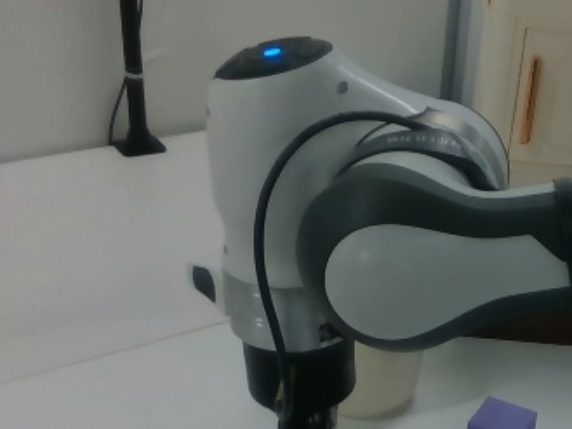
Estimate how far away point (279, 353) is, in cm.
69.4
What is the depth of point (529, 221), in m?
0.51
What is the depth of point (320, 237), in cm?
53.3
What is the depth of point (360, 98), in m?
0.59
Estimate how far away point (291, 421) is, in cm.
70.5
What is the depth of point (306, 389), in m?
0.69
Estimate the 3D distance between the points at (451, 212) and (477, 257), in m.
0.03
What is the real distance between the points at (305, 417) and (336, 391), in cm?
2.7
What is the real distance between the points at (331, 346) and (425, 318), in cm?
16.9
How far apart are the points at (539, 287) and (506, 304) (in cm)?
1.9
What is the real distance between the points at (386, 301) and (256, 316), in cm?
15.4
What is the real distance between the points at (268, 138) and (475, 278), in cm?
15.3
